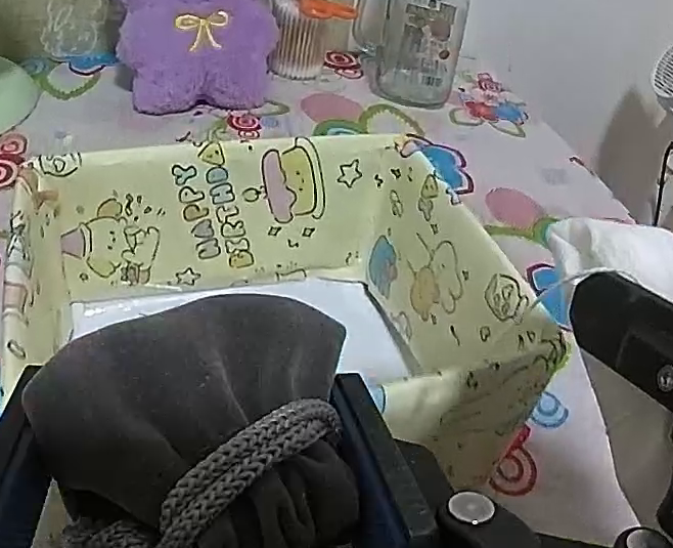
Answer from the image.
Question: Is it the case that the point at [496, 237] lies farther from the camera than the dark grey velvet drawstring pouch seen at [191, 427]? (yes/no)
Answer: Yes

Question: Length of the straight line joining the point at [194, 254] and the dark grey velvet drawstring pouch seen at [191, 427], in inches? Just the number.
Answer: 8.9

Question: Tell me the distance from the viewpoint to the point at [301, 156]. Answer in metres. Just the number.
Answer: 0.303

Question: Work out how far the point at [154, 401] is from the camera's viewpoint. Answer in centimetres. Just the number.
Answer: 9.3

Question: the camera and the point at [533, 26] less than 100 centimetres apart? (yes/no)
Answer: Yes

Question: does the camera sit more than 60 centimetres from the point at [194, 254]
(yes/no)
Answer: No

